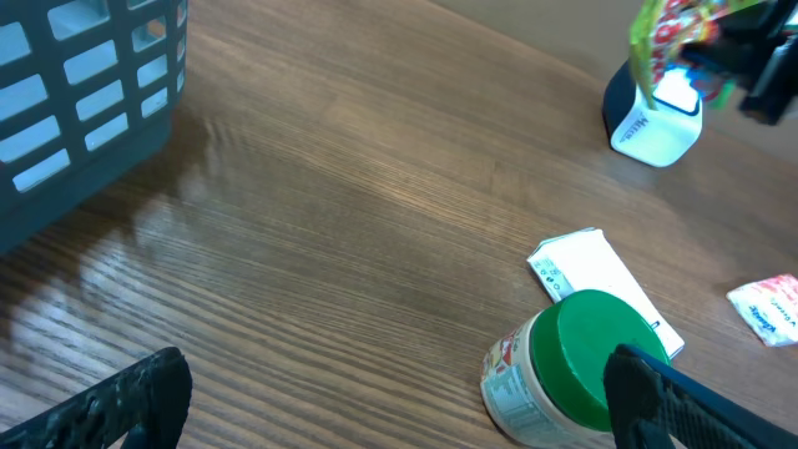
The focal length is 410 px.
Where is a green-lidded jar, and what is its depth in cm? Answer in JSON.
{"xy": [541, 386], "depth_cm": 19.6}
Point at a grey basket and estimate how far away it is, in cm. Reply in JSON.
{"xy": [92, 51], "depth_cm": 17.5}
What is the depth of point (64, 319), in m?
0.203
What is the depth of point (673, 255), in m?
0.398
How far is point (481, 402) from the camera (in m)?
0.249
